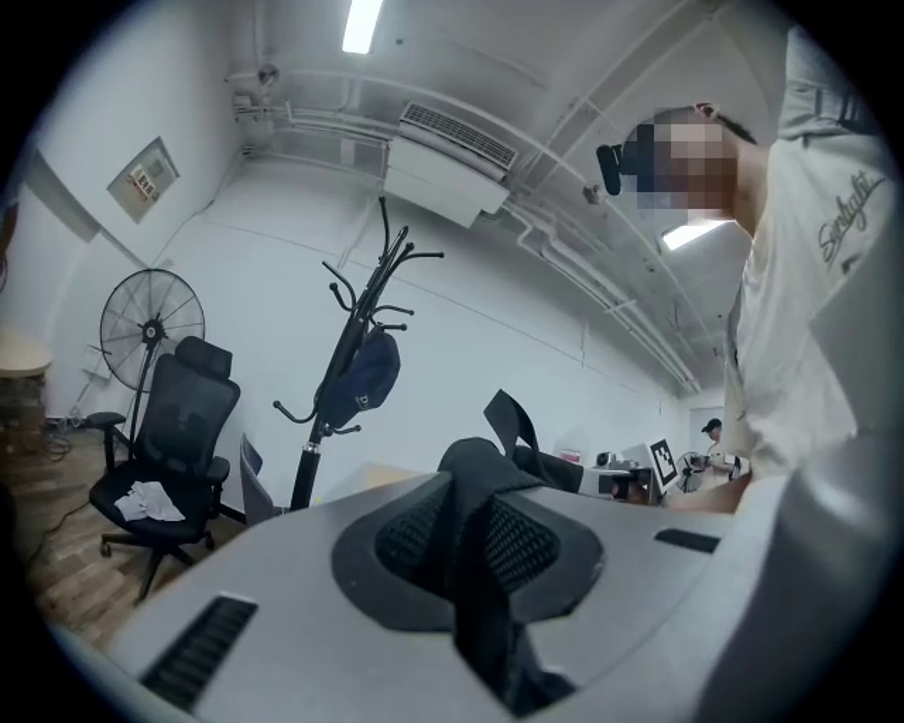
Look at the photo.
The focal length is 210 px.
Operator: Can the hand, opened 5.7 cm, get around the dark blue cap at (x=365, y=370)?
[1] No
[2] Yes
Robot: [1]
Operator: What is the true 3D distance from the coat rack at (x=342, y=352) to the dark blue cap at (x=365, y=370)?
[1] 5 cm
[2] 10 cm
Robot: [2]
